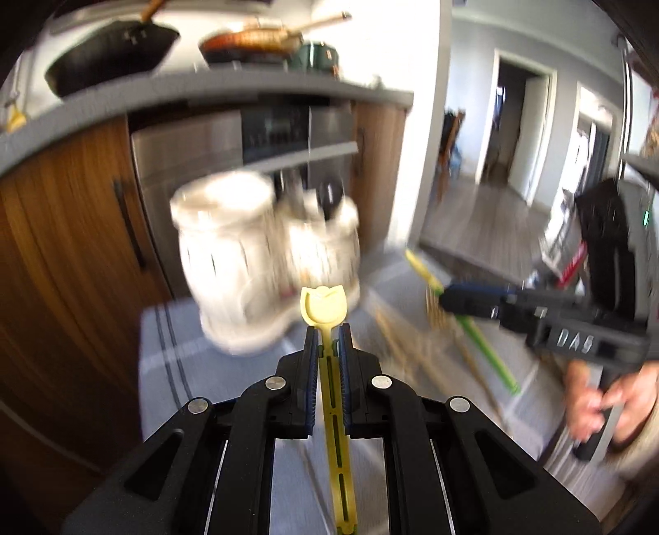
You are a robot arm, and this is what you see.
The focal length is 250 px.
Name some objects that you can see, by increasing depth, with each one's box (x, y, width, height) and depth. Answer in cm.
- white ceramic jar: [171, 171, 112, 159], 17.1 cm
- white ceramic jar: [281, 198, 79, 94], 22.0 cm
- stainless steel oven: [132, 106, 225, 192], 57.0 cm
- wooden cabinet: [349, 102, 57, 152], 77.9 cm
- dark green pot: [289, 42, 50, 35], 81.2 cm
- wooden chair: [437, 110, 28, 92], 188.1 cm

